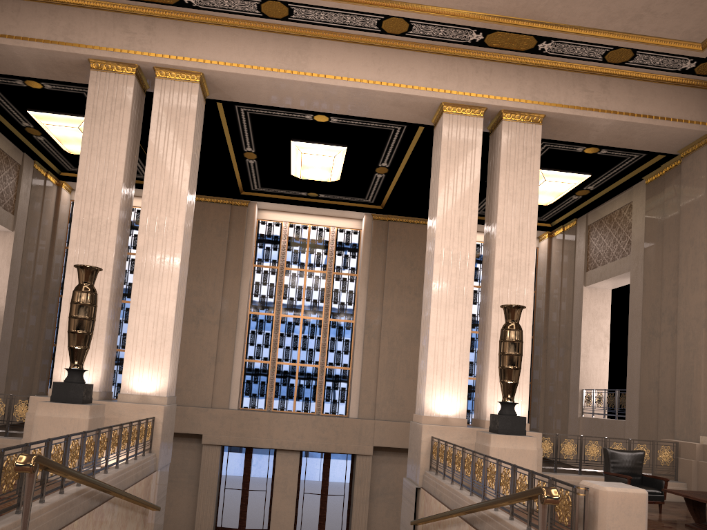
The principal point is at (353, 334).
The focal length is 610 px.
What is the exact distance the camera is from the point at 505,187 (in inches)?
405

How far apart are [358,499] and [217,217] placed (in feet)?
27.7

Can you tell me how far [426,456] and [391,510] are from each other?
25.2 feet

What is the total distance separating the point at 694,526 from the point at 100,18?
11.3 metres

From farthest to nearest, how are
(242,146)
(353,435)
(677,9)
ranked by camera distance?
(353,435) > (242,146) > (677,9)

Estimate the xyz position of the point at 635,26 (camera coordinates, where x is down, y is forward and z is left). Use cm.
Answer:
(-476, 938, -435)

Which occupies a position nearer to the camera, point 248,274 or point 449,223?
point 449,223

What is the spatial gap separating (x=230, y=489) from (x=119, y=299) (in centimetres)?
769

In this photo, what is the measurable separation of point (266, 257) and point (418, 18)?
8874mm

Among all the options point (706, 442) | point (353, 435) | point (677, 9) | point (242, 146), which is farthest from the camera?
point (353, 435)

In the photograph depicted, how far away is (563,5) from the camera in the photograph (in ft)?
29.6

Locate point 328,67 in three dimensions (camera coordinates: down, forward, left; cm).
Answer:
(-437, 997, 40)

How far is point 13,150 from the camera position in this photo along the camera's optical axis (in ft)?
45.0

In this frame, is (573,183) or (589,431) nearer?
(573,183)

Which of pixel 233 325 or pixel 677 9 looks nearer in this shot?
pixel 677 9

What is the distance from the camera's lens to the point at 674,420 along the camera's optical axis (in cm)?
1095

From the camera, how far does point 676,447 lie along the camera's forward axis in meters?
10.3

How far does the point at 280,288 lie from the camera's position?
17110mm

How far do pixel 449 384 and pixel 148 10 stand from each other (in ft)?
25.3

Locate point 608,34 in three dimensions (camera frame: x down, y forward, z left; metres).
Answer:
(-4.73, 9.57, -4.01)

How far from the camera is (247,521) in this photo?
52.5 feet

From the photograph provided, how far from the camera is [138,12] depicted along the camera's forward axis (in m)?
9.72

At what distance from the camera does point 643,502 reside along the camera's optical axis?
4.56m
